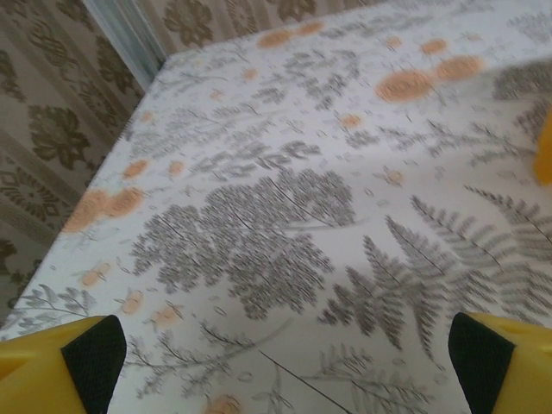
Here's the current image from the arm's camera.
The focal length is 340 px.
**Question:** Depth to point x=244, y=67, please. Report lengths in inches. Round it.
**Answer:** around 14 inches

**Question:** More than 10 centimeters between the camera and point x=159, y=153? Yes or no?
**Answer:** yes

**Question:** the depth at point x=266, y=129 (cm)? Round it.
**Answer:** around 28 centimeters

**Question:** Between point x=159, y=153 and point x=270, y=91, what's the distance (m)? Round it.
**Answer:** around 0.12 meters

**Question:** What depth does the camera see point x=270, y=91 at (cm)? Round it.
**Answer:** around 31 centimeters

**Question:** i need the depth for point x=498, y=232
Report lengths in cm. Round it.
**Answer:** around 17 centimeters

